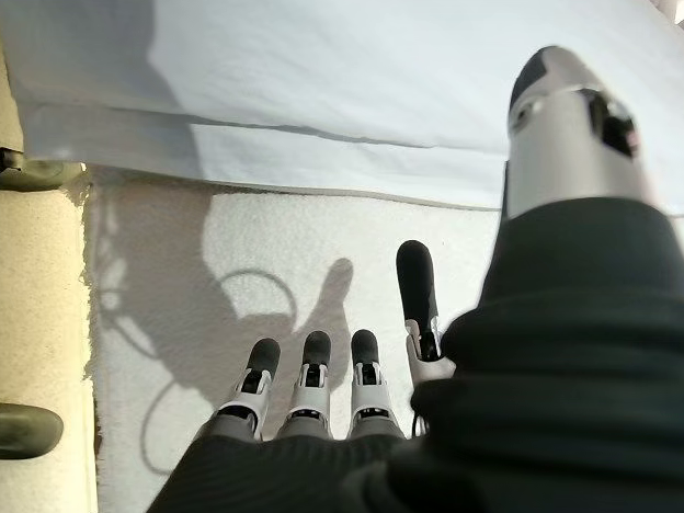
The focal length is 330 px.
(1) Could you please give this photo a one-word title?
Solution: Reaching
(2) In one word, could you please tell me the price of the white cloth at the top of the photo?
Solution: Unknown
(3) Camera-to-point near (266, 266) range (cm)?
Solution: around 25.9cm
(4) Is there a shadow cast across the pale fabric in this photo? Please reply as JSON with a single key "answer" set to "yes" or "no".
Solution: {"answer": "yes"}
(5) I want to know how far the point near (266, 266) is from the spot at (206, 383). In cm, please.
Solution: around 10.1cm
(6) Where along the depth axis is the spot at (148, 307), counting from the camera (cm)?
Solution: around 26.0cm
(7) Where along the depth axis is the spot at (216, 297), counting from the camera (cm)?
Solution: around 26.1cm
